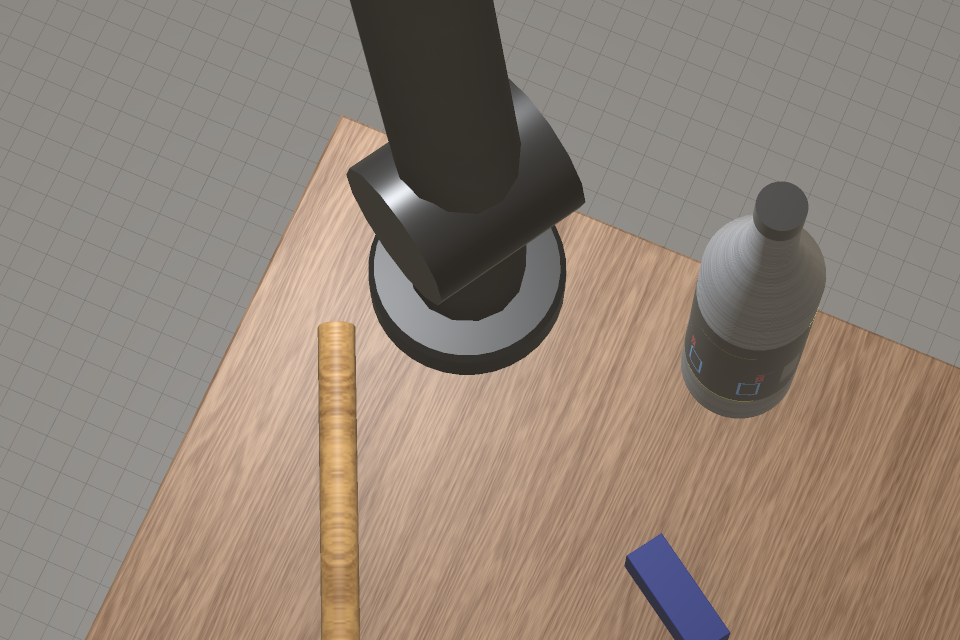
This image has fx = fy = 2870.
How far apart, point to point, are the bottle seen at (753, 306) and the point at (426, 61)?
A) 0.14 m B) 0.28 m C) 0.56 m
B)
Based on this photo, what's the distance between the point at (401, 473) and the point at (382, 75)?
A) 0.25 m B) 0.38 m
B)
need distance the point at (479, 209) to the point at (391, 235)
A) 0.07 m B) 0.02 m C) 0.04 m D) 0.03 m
A)
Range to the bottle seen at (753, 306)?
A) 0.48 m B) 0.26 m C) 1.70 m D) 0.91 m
C)
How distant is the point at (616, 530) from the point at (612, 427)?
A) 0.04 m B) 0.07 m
B)
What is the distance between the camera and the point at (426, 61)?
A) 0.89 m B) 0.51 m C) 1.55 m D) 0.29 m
C)
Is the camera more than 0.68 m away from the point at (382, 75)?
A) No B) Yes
B)
